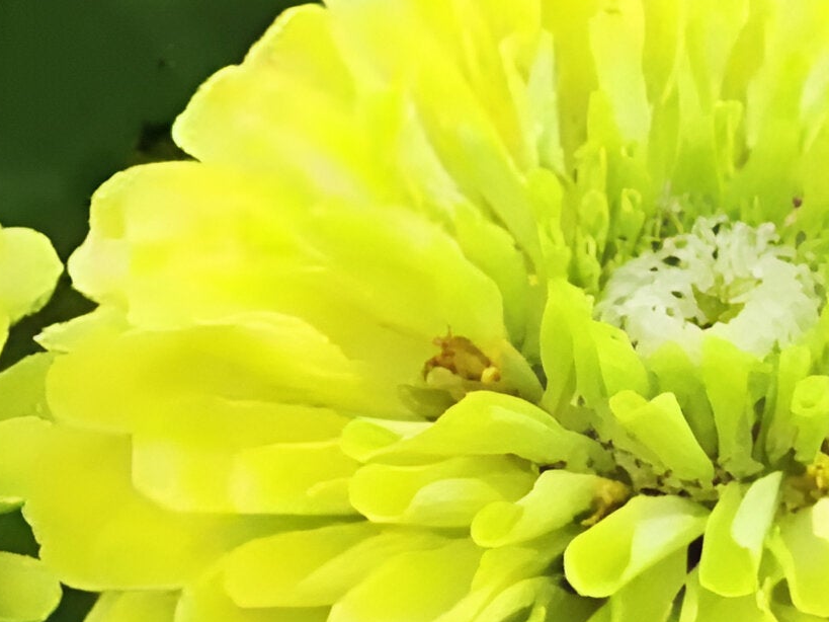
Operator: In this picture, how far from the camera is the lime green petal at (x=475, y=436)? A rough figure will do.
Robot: Its depth is about 6 inches.
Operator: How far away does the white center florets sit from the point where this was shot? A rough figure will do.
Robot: It's roughly 7 inches from the lens.
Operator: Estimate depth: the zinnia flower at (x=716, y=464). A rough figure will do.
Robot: 6 inches, roughly.
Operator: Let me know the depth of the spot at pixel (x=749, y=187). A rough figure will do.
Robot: Looks like 7 inches.
